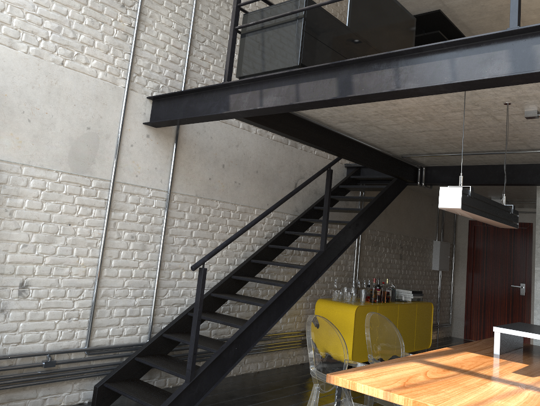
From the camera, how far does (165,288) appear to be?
4.55 metres

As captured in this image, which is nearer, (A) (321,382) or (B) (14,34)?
(A) (321,382)

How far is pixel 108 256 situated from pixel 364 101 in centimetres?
242

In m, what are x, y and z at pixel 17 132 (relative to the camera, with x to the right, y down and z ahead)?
(-1.78, -0.49, 3.52)

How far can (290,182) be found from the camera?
5857 millimetres

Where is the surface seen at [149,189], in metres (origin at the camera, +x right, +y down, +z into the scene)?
(-1.05, -0.12, 4.39)

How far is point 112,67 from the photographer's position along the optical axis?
160 inches

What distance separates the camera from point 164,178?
14.7ft

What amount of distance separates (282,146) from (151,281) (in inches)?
86.6

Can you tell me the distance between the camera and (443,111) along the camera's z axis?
3.77 m

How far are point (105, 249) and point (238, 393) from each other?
1781 mm

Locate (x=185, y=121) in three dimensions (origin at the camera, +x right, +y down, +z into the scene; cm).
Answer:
(-68, -66, 404)

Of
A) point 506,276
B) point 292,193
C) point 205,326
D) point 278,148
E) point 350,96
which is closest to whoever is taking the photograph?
point 350,96

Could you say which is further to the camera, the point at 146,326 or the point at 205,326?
the point at 205,326

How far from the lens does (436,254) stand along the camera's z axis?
8.93 meters

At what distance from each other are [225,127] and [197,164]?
0.53 meters

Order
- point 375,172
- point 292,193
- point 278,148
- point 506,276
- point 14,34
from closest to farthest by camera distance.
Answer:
point 14,34 < point 292,193 < point 278,148 < point 375,172 < point 506,276

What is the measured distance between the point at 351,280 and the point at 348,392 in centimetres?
394

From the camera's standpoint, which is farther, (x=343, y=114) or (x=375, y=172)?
(x=375, y=172)

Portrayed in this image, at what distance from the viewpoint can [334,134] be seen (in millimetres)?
4687

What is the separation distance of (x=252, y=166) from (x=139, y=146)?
4.66 feet

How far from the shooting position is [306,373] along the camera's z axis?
566 centimetres

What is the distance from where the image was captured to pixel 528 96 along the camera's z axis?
10.6 ft
